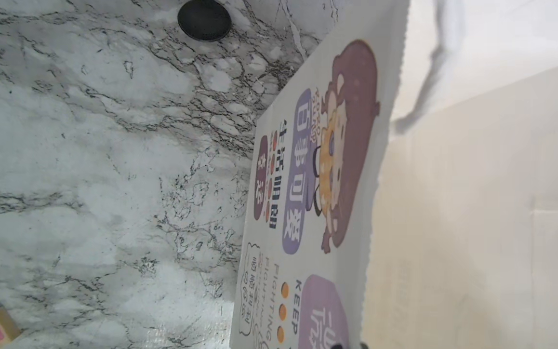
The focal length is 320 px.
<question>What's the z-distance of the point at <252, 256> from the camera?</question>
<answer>21.0 cm.</answer>
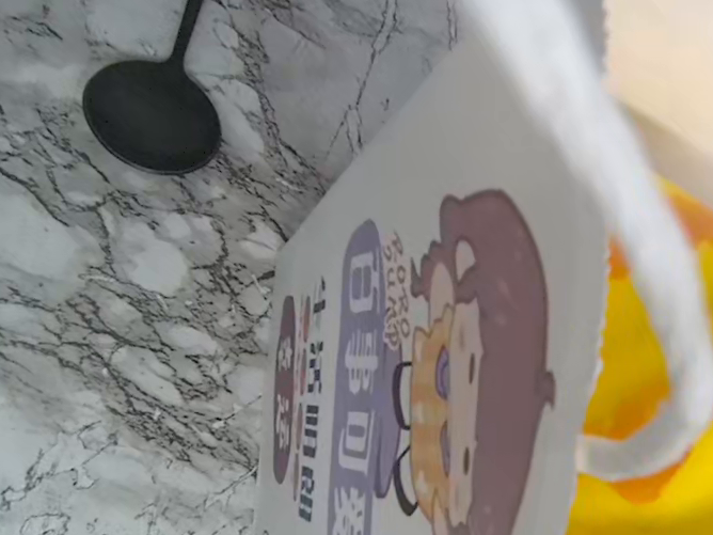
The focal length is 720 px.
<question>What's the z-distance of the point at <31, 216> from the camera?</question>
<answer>31.7 cm.</answer>
